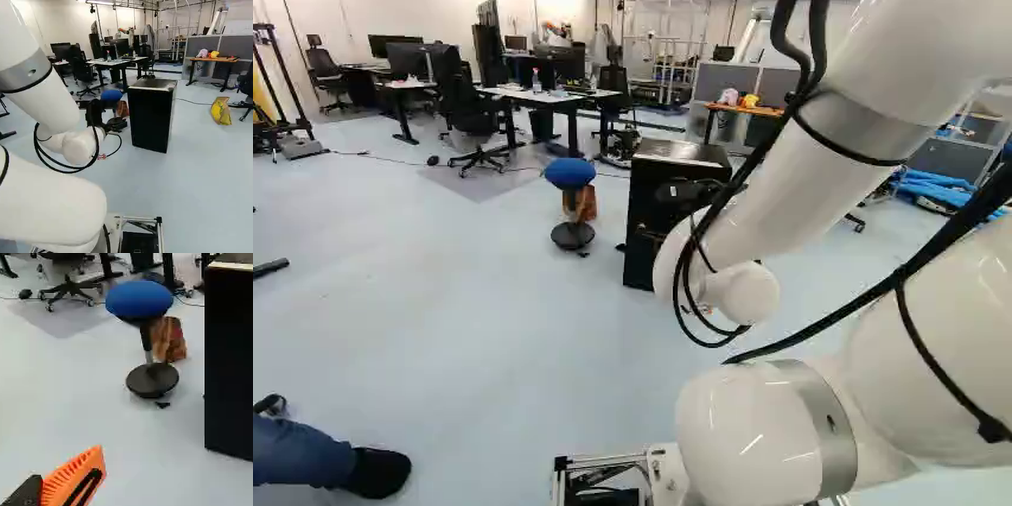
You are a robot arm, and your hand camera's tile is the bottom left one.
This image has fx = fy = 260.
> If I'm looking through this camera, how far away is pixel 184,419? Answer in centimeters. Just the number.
130.2
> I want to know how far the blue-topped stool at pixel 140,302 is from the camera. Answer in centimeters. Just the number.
115.2
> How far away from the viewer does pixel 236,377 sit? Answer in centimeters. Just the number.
81.8
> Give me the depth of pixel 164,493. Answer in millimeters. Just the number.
998
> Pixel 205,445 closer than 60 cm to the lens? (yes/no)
No
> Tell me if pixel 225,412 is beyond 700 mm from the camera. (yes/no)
Yes
